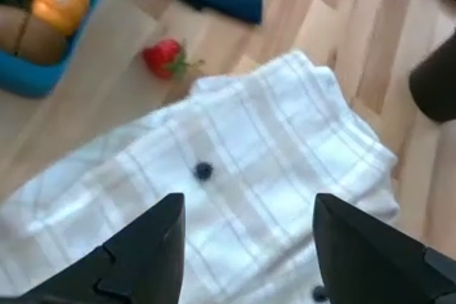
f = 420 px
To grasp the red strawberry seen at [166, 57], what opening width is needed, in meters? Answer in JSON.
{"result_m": 0.034}

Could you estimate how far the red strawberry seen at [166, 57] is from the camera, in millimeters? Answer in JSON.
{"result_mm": 356}

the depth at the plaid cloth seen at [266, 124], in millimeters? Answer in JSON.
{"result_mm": 385}

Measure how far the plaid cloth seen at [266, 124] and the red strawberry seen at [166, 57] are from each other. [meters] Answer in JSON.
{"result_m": 0.108}

